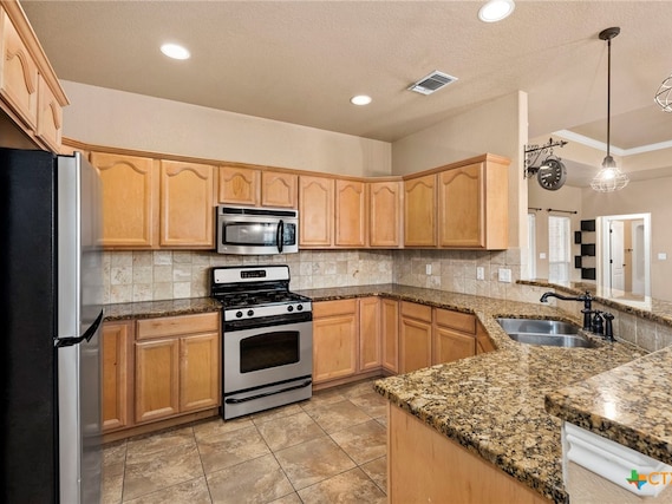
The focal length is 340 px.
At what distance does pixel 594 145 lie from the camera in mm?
4855

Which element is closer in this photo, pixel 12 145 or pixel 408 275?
pixel 12 145

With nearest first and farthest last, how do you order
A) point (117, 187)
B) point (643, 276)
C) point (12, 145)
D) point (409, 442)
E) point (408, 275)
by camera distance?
point (409, 442)
point (12, 145)
point (117, 187)
point (408, 275)
point (643, 276)

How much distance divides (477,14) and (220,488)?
3.08 metres

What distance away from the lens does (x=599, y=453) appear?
500mm

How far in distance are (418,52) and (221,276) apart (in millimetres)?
2426

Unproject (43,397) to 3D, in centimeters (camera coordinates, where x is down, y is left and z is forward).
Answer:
(52, 104, 128)

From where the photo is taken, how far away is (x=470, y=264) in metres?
3.30

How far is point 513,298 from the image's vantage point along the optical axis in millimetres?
2905

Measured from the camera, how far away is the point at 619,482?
0.48 m

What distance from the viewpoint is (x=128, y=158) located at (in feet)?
8.98

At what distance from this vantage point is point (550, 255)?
21.8 ft

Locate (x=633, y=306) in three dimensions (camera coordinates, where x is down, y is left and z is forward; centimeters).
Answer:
(26, -142, 159)

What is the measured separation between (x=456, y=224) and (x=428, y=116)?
1201 millimetres

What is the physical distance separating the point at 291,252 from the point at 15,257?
2.22m

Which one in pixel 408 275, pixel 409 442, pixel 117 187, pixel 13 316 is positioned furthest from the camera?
pixel 408 275

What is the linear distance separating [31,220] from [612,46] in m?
3.28

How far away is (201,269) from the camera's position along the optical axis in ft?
10.7

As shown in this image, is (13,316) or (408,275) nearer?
(13,316)

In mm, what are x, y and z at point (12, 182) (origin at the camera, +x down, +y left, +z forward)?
(-240, 1114, 1237)

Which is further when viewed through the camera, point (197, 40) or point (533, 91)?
point (533, 91)

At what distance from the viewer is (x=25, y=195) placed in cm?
125

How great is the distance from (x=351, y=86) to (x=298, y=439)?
9.09 ft
